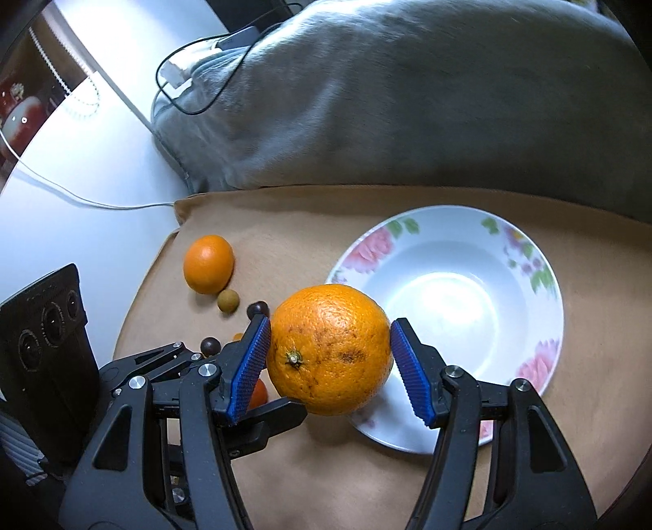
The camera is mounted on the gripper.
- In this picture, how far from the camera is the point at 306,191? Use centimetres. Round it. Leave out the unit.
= 30
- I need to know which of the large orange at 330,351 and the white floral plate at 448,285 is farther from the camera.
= white floral plate
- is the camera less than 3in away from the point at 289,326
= No.
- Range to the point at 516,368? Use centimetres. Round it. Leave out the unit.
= 11
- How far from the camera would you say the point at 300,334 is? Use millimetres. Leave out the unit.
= 110
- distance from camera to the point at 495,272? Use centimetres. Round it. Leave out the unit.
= 16
